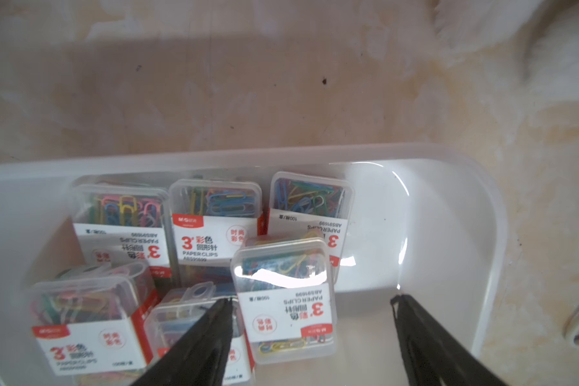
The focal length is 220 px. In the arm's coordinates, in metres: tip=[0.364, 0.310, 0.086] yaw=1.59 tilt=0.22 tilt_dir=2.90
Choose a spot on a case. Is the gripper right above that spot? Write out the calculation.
Case: pixel (284, 269)
Spot straight below the gripper: (311, 279)
Error right in the picture ≈ -0.014 m
Error up in the picture ≈ 0.005 m
Picture right, in the arm's axes = (cos(yaw), sin(yaw)) = (cos(1.59), sin(1.59)) = (-0.019, 1.000)
Picture up, in the arm's axes = (-sin(yaw), cos(yaw)) = (-1.000, -0.019)
Move = error right × picture right + error up × picture up = -0.014 × (-0.019, 1.000) + 0.005 × (-1.000, -0.019) = (-0.005, -0.014) m
New position = tip + move = (0.364, 0.310) + (-0.005, -0.014) = (0.359, 0.296) m
Distance to move = √((-0.005)² + (-0.014)²) = 0.015 m
Lined up (within 0.02 m)? 0.015 < 0.02, so yes
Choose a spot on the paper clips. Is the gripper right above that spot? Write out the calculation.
Paper clips: pixel (214, 218)
Spot straight below the gripper: (311, 279)
Error right in the picture ≈ -0.057 m
Error up in the picture ≈ 0.025 m
Picture right, in the arm's axes = (cos(yaw), sin(yaw)) = (cos(1.59), sin(1.59)) = (-0.019, 1.000)
Picture up, in the arm's axes = (-sin(yaw), cos(yaw)) = (-1.000, -0.019)
Move = error right × picture right + error up × picture up = -0.057 × (-0.019, 1.000) + 0.025 × (-1.000, -0.019) = (-0.024, -0.057) m
New position = tip + move = (0.364, 0.310) + (-0.024, -0.057) = (0.340, 0.253) m
Distance to move = √((-0.024)² + (-0.057)²) = 0.062 m
Lined up (within 0.02 m)? 0.062 ≥ 0.02, so no
